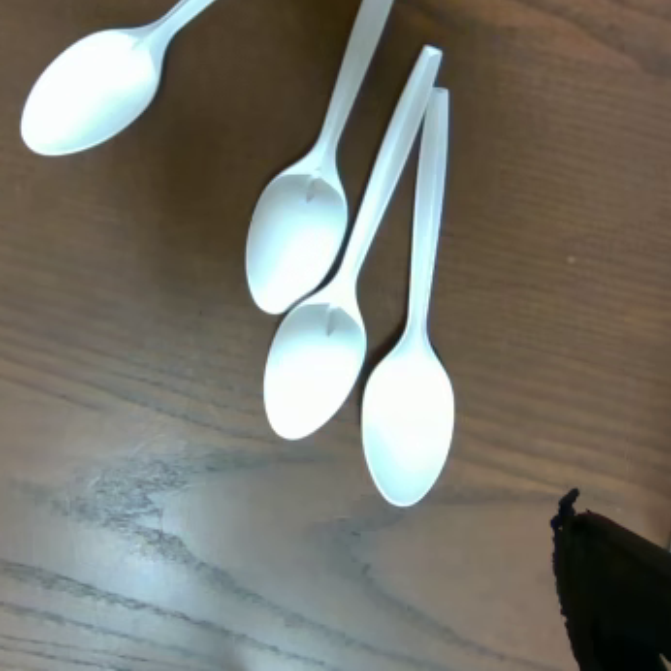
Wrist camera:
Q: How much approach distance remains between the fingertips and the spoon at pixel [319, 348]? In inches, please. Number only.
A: 6.1
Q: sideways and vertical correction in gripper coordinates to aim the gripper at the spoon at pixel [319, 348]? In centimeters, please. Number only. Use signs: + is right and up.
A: 2.6, -4.9
